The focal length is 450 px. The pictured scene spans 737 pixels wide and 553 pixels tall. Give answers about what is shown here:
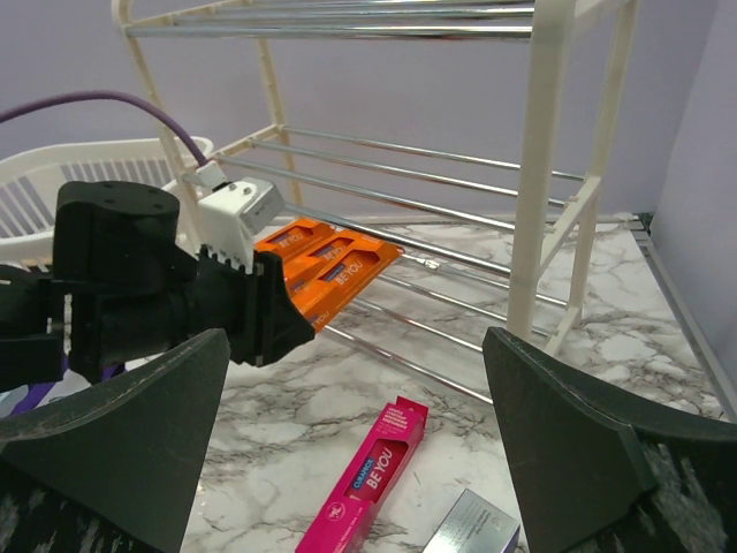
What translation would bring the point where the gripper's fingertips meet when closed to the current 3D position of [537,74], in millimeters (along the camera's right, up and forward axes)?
(95, 129, 92)

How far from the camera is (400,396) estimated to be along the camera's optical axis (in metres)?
0.461

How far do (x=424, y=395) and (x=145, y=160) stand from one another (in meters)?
0.643

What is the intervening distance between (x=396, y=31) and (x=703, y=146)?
20.31 inches

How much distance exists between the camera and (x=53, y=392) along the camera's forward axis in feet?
1.697

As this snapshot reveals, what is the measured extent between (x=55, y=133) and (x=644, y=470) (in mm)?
1039

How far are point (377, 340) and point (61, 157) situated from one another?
0.689 meters

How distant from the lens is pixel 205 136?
2.585ft

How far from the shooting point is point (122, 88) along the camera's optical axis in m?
0.752

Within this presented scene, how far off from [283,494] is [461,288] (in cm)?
34.5

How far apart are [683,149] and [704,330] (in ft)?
0.856

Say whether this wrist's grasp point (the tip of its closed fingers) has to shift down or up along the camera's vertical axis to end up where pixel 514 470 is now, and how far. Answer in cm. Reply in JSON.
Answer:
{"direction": "down", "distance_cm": 3.1}

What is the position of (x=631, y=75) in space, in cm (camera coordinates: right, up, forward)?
(35.9, 28.1, 61.7)

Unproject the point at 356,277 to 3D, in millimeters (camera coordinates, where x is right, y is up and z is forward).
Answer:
(-17, 2, 517)

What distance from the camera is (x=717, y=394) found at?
1.478 ft

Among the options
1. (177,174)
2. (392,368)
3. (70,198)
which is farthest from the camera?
(177,174)

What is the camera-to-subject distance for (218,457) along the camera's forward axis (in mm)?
456

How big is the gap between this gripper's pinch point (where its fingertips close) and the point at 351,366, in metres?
0.394

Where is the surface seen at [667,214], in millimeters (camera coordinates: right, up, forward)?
(453, 98, 685)

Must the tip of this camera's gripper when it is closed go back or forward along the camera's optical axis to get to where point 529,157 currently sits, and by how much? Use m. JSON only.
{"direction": "forward", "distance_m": 0.122}

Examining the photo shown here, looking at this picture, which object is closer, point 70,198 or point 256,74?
point 70,198

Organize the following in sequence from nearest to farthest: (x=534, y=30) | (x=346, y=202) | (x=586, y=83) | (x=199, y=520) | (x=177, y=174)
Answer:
(x=534, y=30)
(x=199, y=520)
(x=177, y=174)
(x=586, y=83)
(x=346, y=202)

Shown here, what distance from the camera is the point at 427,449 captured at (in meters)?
0.439

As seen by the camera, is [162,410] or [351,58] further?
[351,58]

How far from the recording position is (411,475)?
0.420 metres

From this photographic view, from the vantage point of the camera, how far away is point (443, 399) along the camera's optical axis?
0.484 meters
